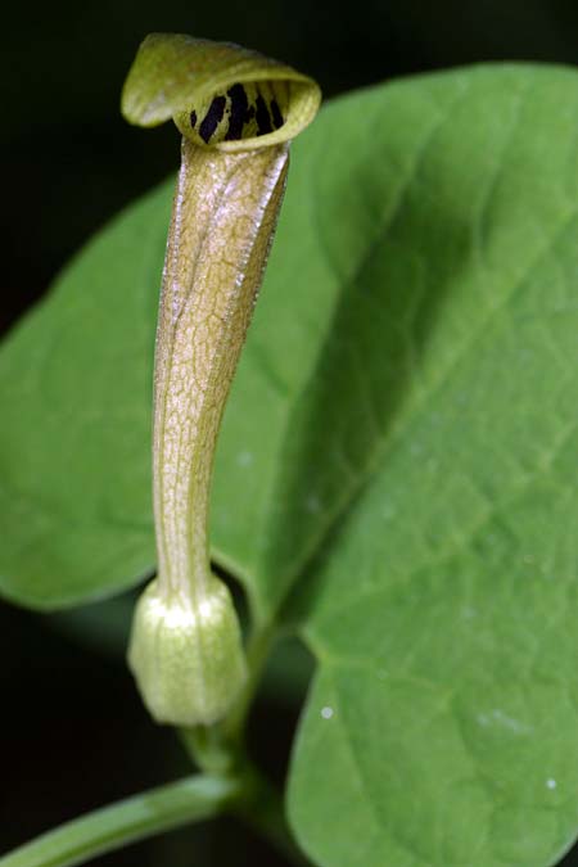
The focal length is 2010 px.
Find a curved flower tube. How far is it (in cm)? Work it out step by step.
Location: (204, 337)
Opposite edges: (179, 722), (225, 44)
Apparent size = sqrt((225 - 179)^2 + (722 - 44)^2) = 680 px
Real size ≈ 4.2 cm
Depth = focal length * real size / apparent size = 2010 * 4.2 / 680 = 12.4 cm
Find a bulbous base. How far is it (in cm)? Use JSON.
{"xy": [186, 655], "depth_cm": 13.9}
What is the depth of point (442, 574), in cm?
15.1
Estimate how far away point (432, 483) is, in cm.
15.4
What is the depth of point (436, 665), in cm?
14.6
